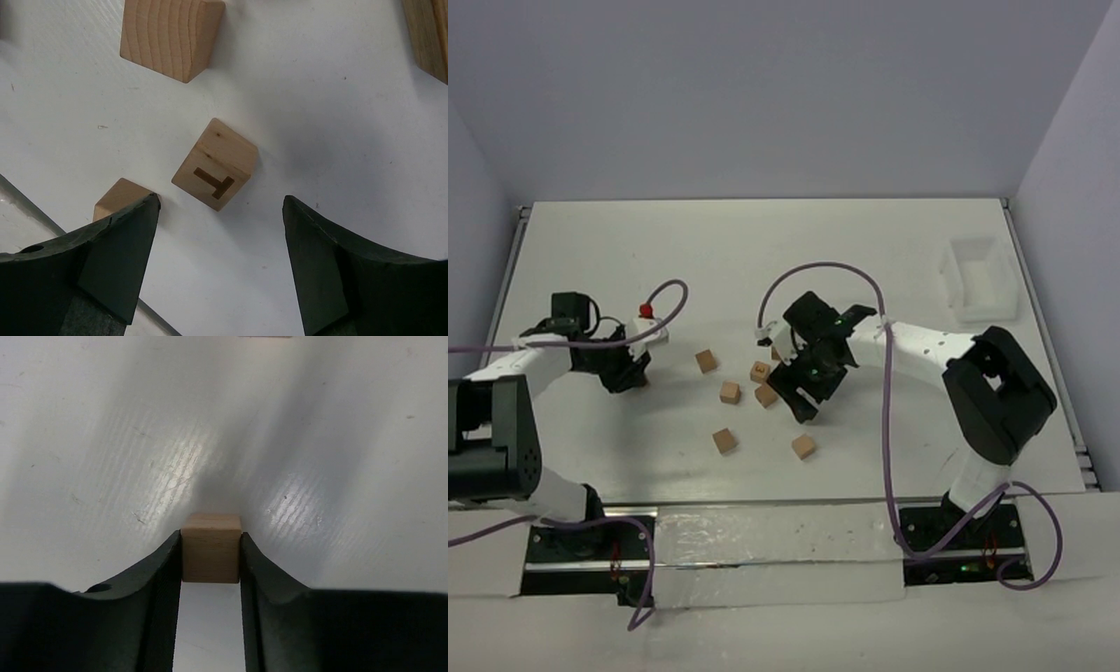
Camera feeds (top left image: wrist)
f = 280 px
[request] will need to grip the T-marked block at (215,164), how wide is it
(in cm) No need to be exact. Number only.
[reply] 3
